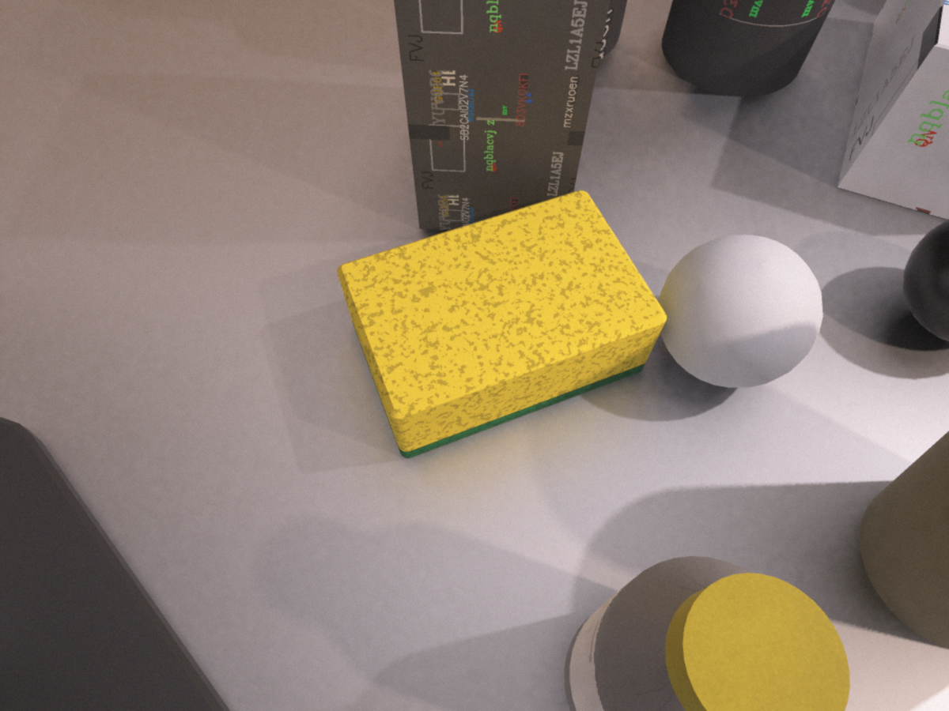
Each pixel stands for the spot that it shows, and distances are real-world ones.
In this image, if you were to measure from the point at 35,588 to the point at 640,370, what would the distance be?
226mm

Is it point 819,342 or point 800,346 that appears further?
point 819,342

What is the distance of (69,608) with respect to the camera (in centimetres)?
21.0

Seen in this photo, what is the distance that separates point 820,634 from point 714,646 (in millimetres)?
20

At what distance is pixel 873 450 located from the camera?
247mm

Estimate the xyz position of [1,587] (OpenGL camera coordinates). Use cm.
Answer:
(-15.5, -7.6, -21.4)

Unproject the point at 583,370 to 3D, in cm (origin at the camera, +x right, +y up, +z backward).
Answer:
(4.0, -0.5, -23.7)

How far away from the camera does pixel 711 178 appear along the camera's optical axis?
1.030ft

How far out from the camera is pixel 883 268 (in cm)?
28.8

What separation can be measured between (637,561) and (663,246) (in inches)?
5.56

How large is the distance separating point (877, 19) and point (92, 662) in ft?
1.556

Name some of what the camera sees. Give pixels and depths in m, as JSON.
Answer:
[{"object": "ball", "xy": [740, 310], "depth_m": 0.217}]

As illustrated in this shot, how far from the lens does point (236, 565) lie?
227mm

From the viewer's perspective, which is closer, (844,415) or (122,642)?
(122,642)

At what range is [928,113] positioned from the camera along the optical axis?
26.6cm

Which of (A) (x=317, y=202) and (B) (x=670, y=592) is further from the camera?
(A) (x=317, y=202)

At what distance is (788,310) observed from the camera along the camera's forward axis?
216 millimetres

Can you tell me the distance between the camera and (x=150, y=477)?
0.794ft
